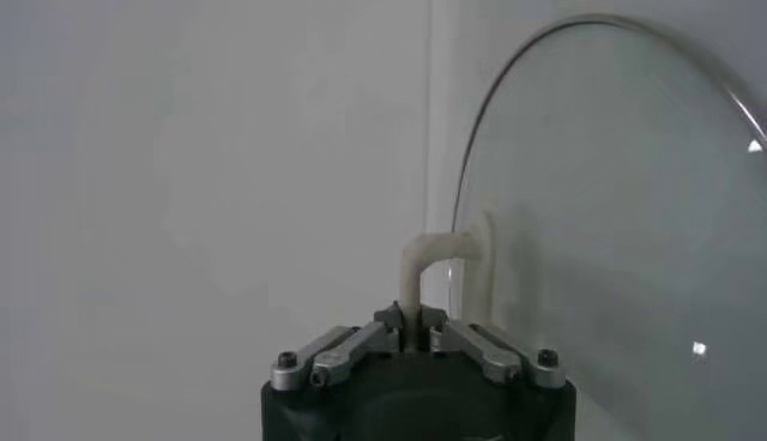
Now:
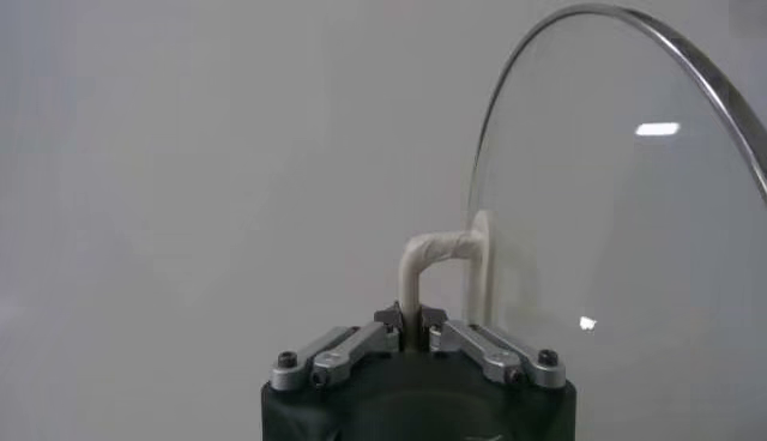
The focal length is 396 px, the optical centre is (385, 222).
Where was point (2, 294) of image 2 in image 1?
out of view
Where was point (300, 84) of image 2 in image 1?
out of view
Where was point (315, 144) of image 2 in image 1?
out of view
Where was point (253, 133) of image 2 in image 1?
out of view
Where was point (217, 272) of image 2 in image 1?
out of view
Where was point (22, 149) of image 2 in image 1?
out of view
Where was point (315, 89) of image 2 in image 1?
out of view
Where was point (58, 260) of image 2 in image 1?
out of view
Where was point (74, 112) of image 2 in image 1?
out of view
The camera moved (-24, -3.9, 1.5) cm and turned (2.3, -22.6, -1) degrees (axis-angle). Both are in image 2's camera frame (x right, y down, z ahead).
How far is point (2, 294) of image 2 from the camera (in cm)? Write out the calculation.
Match in image 1: out of view, so can't triangulate
Depth by eye ≈ 52.0 cm
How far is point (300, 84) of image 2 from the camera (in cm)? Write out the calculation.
Match in image 1: out of view, so can't triangulate
Depth by eye ≈ 44.2 cm
